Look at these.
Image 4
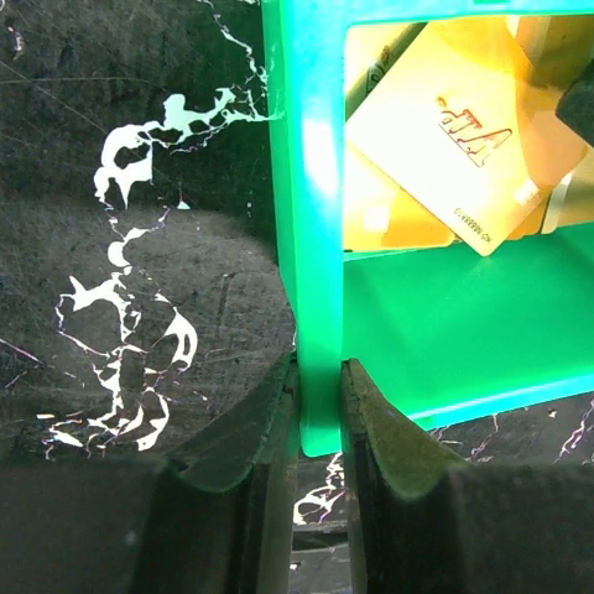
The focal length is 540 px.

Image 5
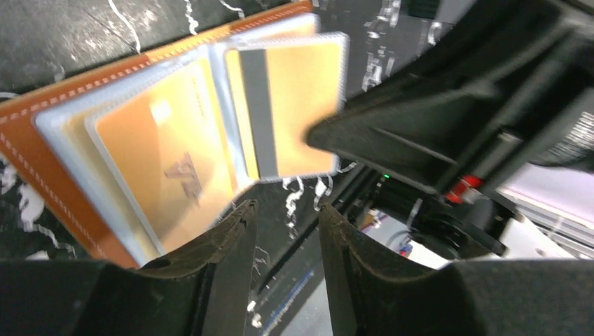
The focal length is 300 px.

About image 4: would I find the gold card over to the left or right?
Right.
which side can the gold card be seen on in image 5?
Left.
